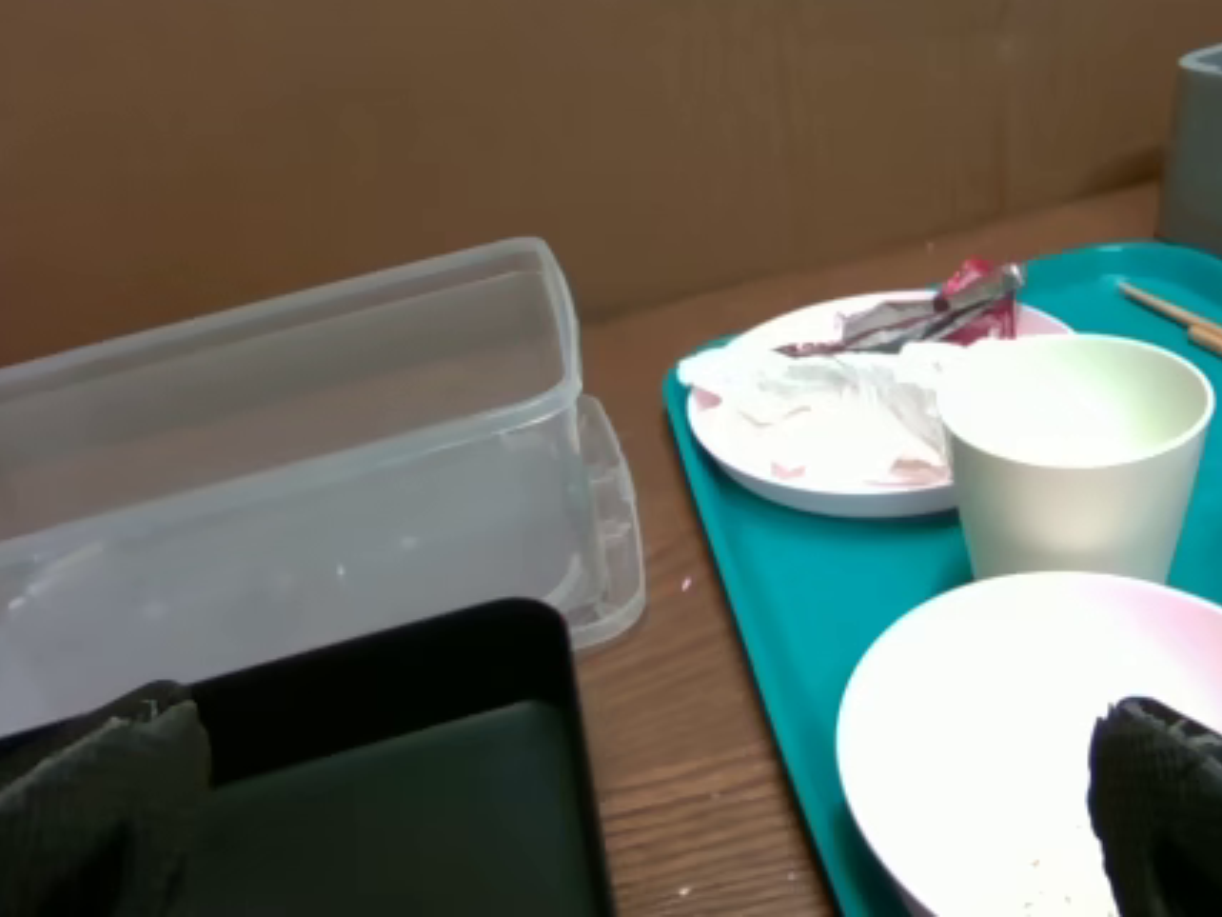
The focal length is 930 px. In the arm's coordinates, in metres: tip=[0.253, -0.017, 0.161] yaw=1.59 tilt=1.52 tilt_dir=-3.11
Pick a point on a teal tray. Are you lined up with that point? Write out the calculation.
Teal tray: at (826, 575)
Spot straight below the gripper: below the picture
Gap right in the picture ≈ 0.037 m
Gap up in the picture ≈ 0.217 m
Picture right, in the arm's axes = (cos(yaw), sin(yaw)) = (cos(1.59), sin(1.59)) = (-0.019, 1.000)
Picture up, in the arm's axes = (-sin(yaw), cos(yaw)) = (-1.000, -0.019)
Move = gap right × picture right + gap up × picture up = 0.037 × (-0.019, 1.000) + 0.217 × (-1.000, -0.019) = (-0.218, 0.033) m
Target = tip + move = (0.253, -0.017) + (-0.218, 0.033) = (0.035, 0.016) m
Distance to move = √((-0.218)² + 0.033²) = 0.220 m
Lined up (within 0.02 m)? 0.220 ≥ 0.02, so no
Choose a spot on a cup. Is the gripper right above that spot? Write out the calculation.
Cup: at (1072, 412)
Spot straight below the gripper: below the picture
Gap right in the picture ≈ 0.121 m
Gap up in the picture ≈ 0.196 m
Picture right, in the arm's axes = (cos(yaw), sin(yaw)) = (cos(1.59), sin(1.59)) = (-0.019, 1.000)
Picture up, in the arm's axes = (-sin(yaw), cos(yaw)) = (-1.000, -0.019)
Move = gap right × picture right + gap up × picture up = 0.121 × (-0.019, 1.000) + 0.196 × (-1.000, -0.019) = (-0.198, 0.117) m
Target = tip + move = (0.253, -0.017) + (-0.198, 0.117) = (0.055, 0.100) m
Distance to move = √((-0.198)² + 0.117²) = 0.230 m
Lined up (within 0.02 m)? 0.230 ≥ 0.02, so no
